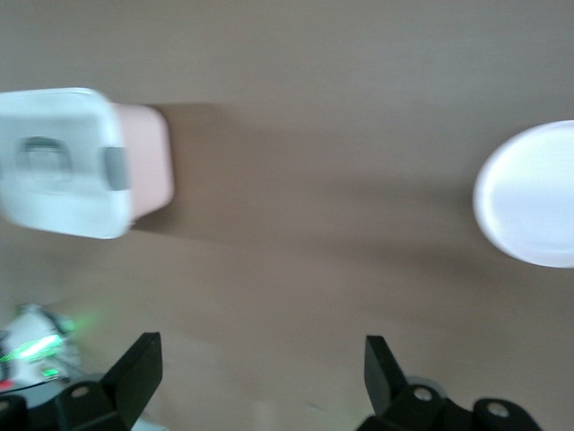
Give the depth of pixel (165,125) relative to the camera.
0.643 m
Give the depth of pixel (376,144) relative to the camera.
0.513 m
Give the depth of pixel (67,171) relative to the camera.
0.556 m
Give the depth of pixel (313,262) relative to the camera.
0.602 m
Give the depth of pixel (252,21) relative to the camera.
0.538 m
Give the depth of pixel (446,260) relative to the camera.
0.516 m
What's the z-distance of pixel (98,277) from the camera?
0.839 m
